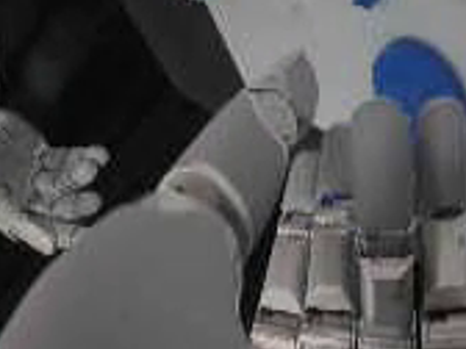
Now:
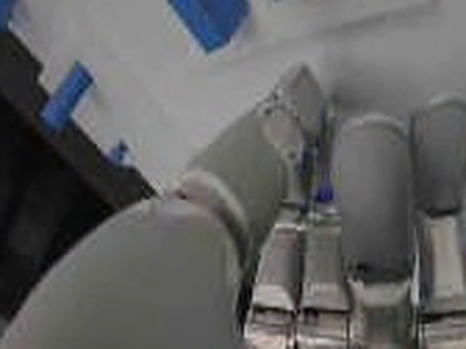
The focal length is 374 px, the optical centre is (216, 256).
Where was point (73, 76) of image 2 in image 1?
out of view
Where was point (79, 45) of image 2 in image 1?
out of view
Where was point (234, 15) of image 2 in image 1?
out of view
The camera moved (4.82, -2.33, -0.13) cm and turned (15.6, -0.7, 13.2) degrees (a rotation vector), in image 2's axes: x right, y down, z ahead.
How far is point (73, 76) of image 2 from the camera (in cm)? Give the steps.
Match in image 1: out of view, so can't triangulate
Estimated depth ≈ 22.3 cm
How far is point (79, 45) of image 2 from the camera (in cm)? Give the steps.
Match in image 1: out of view, so can't triangulate
Estimated depth ≈ 21.3 cm
